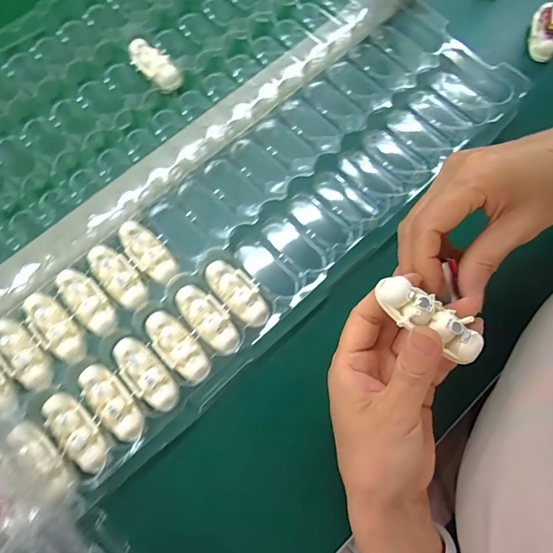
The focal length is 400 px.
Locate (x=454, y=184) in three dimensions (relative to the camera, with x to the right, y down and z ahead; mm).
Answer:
(96, -50, 221)

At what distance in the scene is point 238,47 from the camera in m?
0.39

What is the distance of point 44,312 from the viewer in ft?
0.98

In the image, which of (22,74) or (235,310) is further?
(22,74)

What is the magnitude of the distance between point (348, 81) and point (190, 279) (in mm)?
242

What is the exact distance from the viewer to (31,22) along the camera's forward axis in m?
0.38

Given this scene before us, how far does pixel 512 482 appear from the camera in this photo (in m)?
0.22

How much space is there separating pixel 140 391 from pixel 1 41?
361 mm

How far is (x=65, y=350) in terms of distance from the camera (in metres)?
0.29

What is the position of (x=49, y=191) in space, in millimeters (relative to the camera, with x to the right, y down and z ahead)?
(-202, -75, 345)

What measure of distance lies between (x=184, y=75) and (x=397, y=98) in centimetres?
20.1

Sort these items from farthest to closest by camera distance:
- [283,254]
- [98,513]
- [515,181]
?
[283,254] → [98,513] → [515,181]

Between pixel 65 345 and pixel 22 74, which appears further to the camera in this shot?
pixel 22 74

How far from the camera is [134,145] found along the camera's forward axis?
1.206 feet

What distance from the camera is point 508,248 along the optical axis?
0.23 m

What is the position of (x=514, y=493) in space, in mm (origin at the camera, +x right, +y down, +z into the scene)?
(127, 117, 215)

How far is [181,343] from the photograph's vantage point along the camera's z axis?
296 millimetres

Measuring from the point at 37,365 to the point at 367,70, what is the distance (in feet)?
1.26

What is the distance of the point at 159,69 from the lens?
1.228 feet

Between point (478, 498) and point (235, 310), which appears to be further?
point (235, 310)

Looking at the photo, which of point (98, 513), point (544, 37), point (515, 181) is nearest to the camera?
point (515, 181)

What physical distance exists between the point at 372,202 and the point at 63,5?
0.36 meters

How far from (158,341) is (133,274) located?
6.1 centimetres
